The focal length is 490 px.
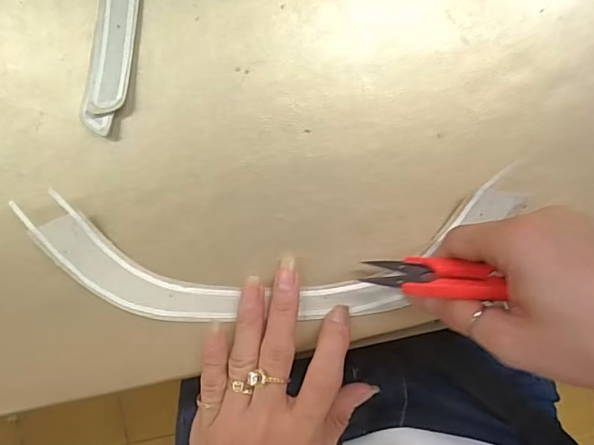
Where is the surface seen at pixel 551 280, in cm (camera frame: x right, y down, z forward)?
(10.7, 2.4, 20.2)

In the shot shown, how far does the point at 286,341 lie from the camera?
0.26 meters

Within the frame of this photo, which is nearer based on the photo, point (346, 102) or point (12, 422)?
point (346, 102)

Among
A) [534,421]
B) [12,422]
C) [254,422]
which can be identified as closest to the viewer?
[254,422]

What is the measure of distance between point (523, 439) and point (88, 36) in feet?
1.24

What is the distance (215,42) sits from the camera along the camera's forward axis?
0.26 metres

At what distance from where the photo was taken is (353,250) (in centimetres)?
27.2

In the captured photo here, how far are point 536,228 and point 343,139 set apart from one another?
0.11m

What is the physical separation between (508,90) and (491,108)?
14 mm

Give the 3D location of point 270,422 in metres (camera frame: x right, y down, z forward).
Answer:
(-0.014, 0.103, 0.253)

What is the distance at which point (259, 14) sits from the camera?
26.0 centimetres

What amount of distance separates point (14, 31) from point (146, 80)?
0.07m

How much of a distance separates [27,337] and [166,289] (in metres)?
0.08

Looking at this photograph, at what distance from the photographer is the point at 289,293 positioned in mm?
261

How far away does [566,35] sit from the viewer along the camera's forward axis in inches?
10.55

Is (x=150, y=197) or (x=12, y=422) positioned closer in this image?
(x=150, y=197)

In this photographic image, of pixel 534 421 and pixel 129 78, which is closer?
pixel 129 78

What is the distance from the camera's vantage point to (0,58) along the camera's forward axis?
0.25m

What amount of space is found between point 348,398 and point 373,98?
0.572ft

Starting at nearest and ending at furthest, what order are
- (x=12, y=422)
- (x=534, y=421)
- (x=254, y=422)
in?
(x=254, y=422) → (x=534, y=421) → (x=12, y=422)

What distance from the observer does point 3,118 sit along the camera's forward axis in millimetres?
257

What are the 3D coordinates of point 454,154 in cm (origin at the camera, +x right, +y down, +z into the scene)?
(8.8, -3.8, 27.1)

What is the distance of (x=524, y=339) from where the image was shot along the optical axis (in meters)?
0.21
